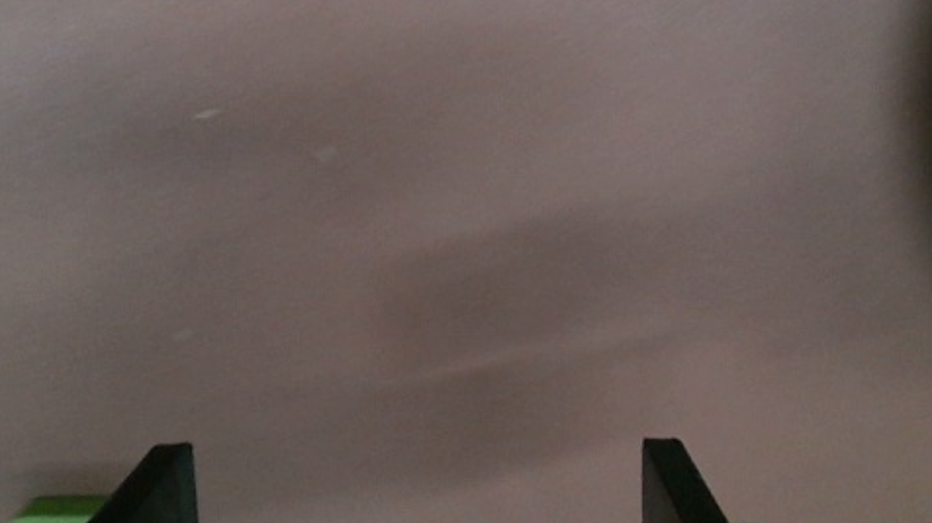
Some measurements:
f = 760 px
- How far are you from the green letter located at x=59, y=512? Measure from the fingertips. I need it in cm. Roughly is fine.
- About 12 cm from the green letter located at x=59, y=512.
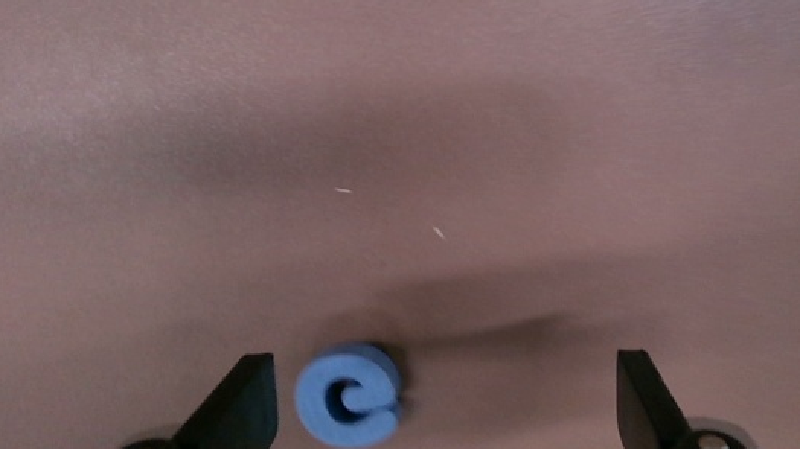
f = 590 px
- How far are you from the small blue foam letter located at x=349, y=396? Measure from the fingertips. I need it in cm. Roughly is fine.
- About 4 cm from the small blue foam letter located at x=349, y=396.
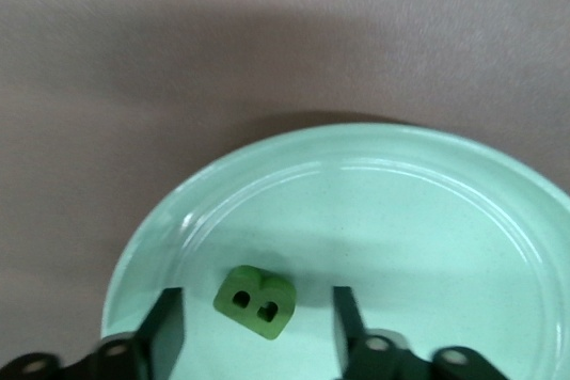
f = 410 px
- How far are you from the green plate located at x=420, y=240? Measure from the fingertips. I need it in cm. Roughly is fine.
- About 7 cm from the green plate located at x=420, y=240.
